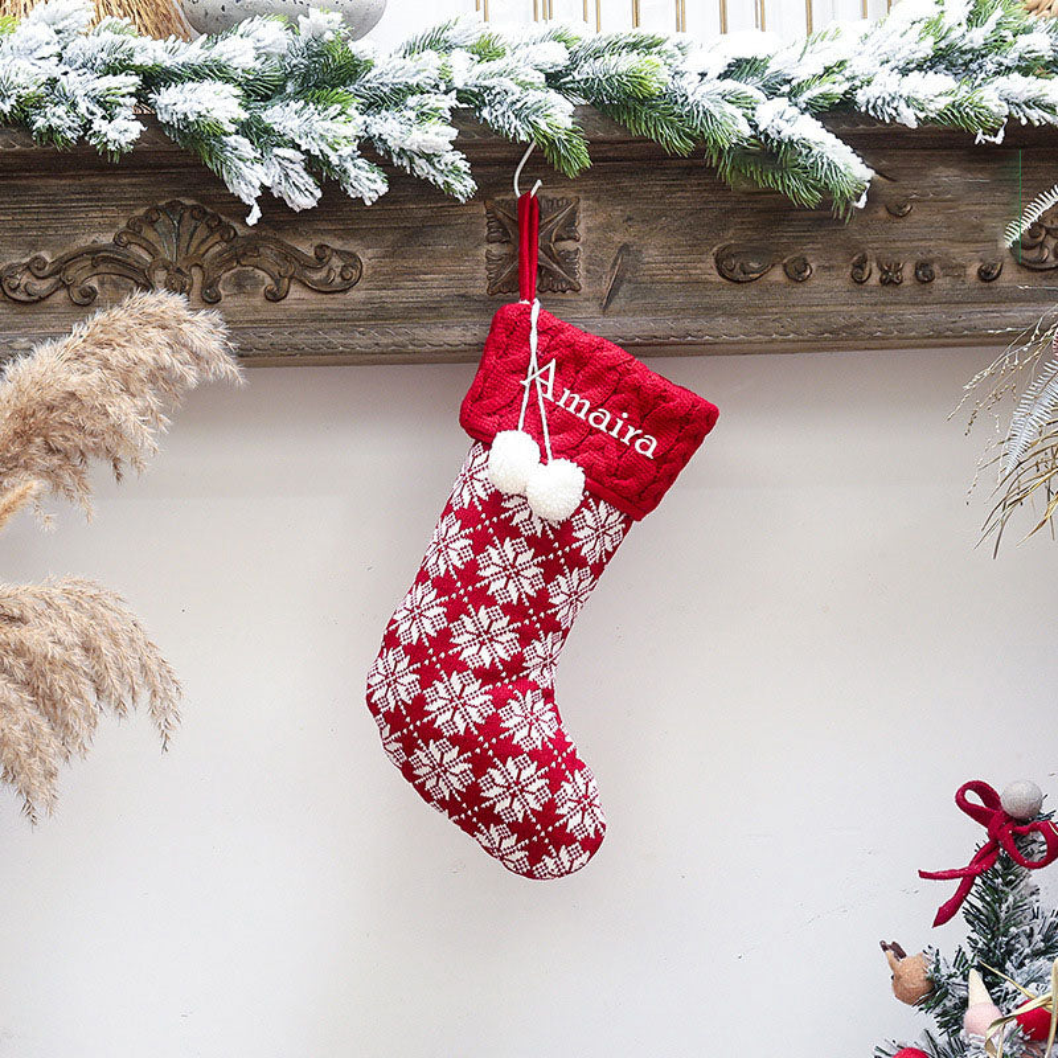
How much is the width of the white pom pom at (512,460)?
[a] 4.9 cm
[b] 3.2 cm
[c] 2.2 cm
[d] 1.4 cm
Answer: [a] 4.9 cm
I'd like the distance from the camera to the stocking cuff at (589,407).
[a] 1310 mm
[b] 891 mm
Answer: [a] 1310 mm
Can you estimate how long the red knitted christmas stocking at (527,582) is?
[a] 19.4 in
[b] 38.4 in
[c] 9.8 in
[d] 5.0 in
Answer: [a] 19.4 in
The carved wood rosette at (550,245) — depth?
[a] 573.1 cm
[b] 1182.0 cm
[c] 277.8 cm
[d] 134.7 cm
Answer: [d] 134.7 cm
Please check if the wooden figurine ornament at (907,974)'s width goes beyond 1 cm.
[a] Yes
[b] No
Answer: [a] Yes
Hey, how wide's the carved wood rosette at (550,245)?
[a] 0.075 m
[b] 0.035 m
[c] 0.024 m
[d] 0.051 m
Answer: [a] 0.075 m
